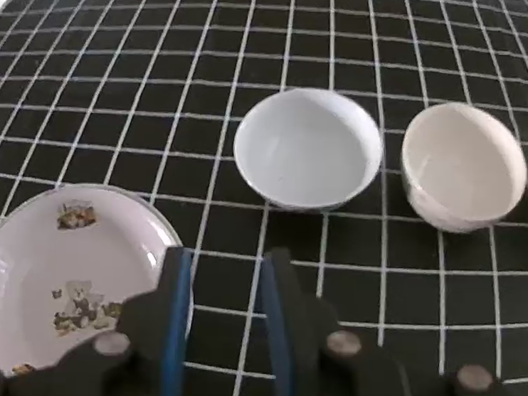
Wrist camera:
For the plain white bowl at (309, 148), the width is 0.118 m.
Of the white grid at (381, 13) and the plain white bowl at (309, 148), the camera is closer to the plain white bowl.
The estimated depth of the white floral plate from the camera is 0.325 m.
